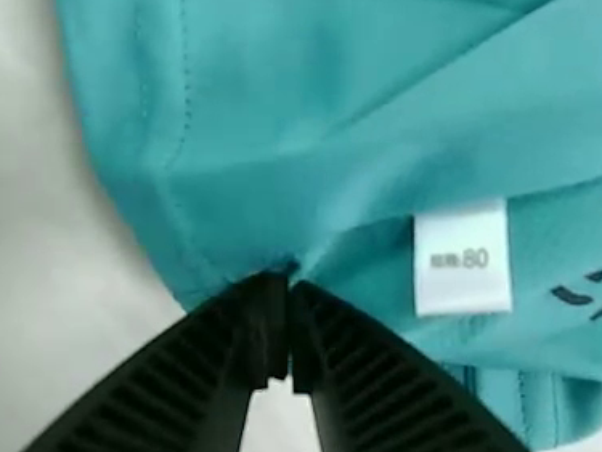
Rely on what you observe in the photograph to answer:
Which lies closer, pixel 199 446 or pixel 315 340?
pixel 199 446

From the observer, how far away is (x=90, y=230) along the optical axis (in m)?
0.152

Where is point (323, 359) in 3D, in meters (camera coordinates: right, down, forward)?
(0.003, 0.020, 0.109)

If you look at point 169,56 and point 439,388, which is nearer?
point 439,388

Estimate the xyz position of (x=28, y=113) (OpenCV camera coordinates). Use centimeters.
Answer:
(-5.1, -2.1, 13.8)

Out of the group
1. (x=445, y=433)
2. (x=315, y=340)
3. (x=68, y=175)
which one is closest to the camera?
(x=445, y=433)

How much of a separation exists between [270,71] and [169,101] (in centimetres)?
1.9

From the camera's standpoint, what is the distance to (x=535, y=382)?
17.1 cm

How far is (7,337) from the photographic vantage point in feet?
0.541

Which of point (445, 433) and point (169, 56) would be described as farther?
point (169, 56)

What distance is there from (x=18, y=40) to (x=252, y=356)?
0.070 meters

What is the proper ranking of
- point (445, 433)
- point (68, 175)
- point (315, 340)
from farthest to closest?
point (68, 175) → point (315, 340) → point (445, 433)

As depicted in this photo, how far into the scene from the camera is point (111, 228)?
0.500ft

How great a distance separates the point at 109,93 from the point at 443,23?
0.201ft

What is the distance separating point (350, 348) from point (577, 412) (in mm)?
91

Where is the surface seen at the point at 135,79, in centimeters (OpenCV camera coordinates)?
(-3.0, -2.6, 13.0)

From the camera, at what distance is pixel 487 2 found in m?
0.127

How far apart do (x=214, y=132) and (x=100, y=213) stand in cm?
3.5

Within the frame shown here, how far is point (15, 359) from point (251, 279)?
71mm

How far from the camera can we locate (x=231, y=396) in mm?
108

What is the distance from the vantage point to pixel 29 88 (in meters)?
0.136

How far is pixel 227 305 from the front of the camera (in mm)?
121

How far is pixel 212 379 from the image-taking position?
0.105 meters
